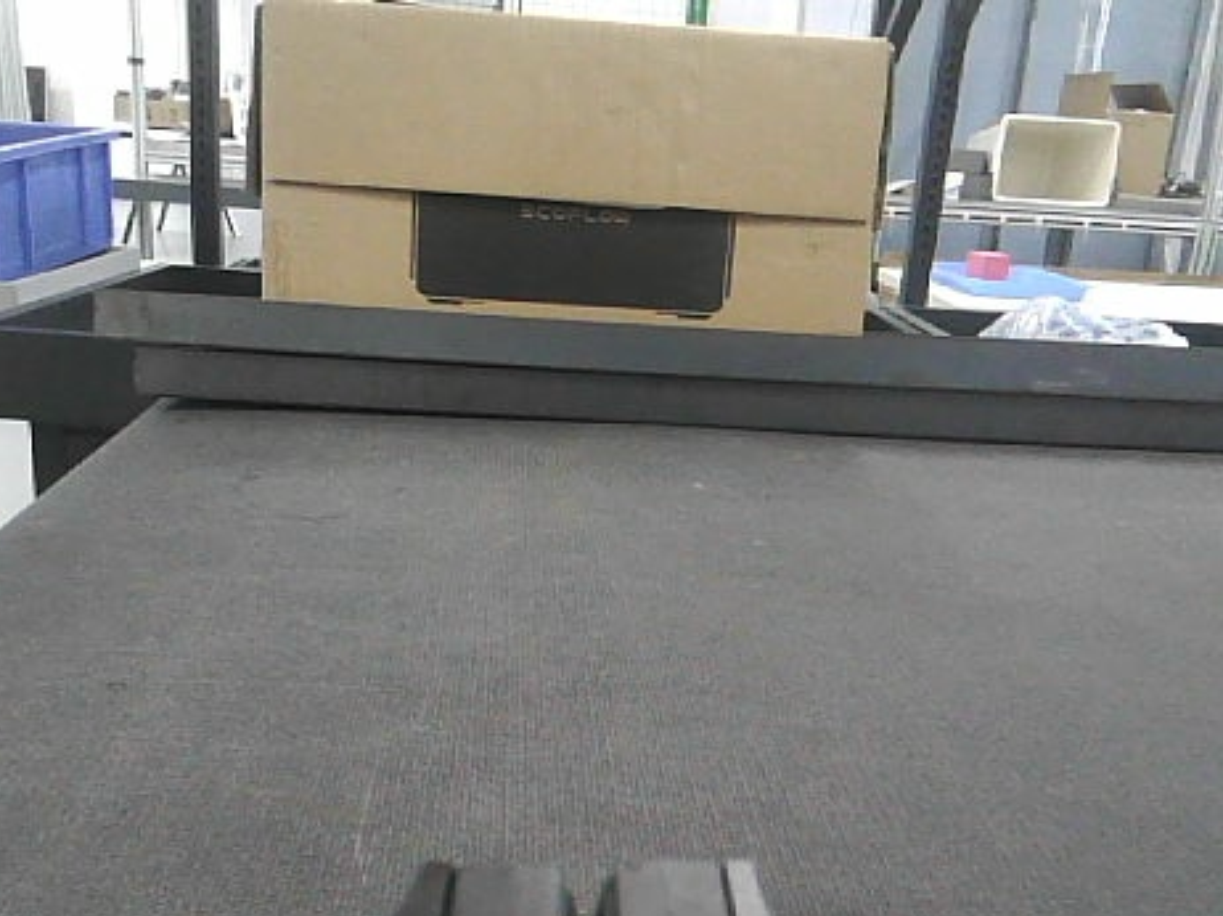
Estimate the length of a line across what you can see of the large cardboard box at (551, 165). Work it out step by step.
Physical size ≈ 44.9 cm
Endpoints: (262, 147), (880, 187)
Size in the image = √((880 - 262)² + (187 - 147)²) = 619 px
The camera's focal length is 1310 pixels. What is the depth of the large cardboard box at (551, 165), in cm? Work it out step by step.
Depth = focal length × physical size / size in the image = 1310 × 44.9 / 619 = 95.0 cm
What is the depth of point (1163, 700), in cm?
56.3
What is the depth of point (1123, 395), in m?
0.981
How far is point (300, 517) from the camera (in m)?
0.735
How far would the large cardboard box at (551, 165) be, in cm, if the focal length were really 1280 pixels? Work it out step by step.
Depth = focal length × physical size / size in the image = 1280 × 44.9 / 619 = 92.8 cm
